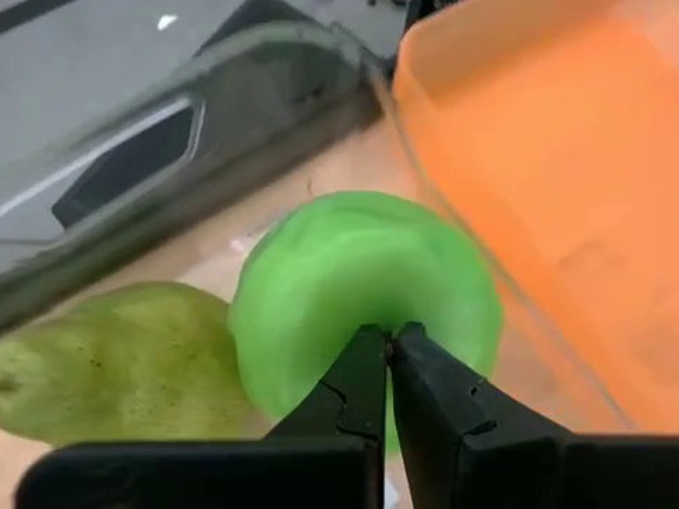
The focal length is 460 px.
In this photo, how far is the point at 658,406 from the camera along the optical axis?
20.9 cm

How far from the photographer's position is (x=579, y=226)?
0.755ft

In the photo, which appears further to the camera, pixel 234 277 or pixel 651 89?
pixel 651 89

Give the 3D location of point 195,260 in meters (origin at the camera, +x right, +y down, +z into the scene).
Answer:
(-0.069, 0.003, 0.221)

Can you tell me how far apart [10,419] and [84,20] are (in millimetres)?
236

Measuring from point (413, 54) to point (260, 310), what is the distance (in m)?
0.128

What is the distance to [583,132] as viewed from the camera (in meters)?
0.243

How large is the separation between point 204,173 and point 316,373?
13.3 centimetres

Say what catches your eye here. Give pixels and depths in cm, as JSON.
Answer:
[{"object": "green apple", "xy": [365, 300], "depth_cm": 10.9}, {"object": "green pear", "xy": [118, 366], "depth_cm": 13.0}]

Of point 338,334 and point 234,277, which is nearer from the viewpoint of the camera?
point 338,334

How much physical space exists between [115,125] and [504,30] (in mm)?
197

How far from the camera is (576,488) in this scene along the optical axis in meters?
0.035

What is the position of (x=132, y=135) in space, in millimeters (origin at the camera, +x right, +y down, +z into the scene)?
(-105, -60, 232)

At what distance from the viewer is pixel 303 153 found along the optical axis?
0.226m

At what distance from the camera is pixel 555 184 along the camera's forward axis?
0.773 ft

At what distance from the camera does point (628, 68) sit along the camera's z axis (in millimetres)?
253

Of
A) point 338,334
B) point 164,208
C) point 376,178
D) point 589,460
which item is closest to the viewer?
point 589,460

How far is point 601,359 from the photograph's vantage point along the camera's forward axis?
0.214 m
